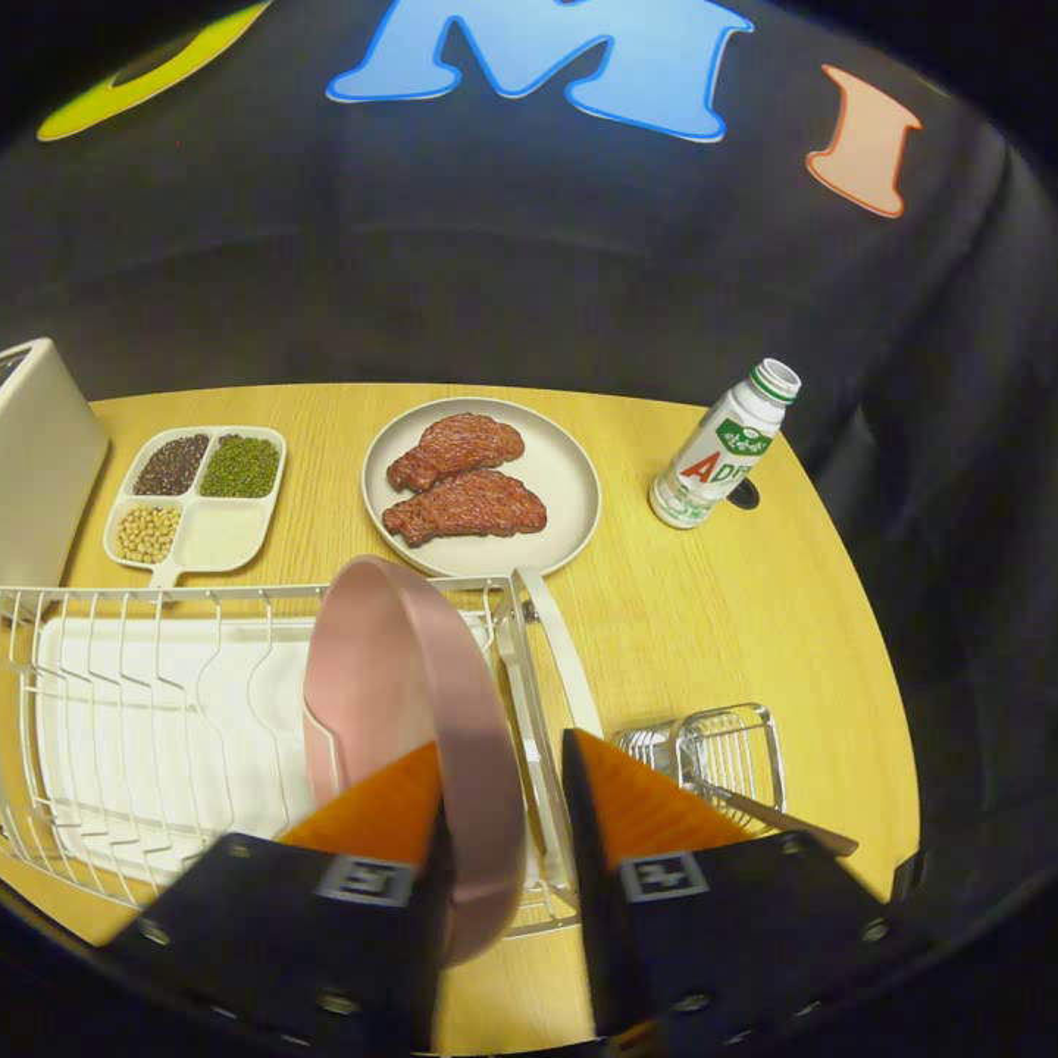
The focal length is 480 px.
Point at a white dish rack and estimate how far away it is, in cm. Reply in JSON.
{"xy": [141, 710], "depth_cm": 23.7}
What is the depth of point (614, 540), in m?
0.411
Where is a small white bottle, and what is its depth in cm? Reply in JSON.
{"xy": [735, 431], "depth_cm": 32.3}
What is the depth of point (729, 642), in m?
0.375
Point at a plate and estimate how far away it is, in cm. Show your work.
Pixel: (553, 468)
Edge pixels: (363, 486), (598, 486)
Size in pixels = 598 − 363 = 235 px
Physical size ≈ 19.8 cm
Depth = focal length × physical size ÷ size in pixels = 480 × 19.8 ÷ 235 = 40.4 cm
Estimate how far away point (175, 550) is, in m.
0.300
